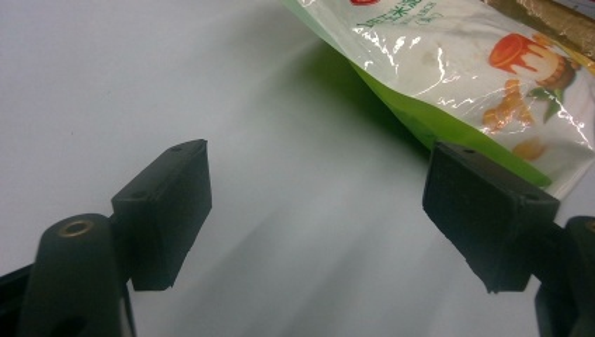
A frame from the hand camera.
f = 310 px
The z-distance from the camera to the point at 465,215 is 8.4 centimetres.
Relative to the camera, the point at 3,118 sits at a depth of 13.6 centimetres.
The picture puts the point at 351,68 at a depth of 20.0 centimetres.
The z-distance from the camera to the point at 17,246 is 10.6 centimetres.
Measured from the camera, the point at 125,42 is 17.8 centimetres away.
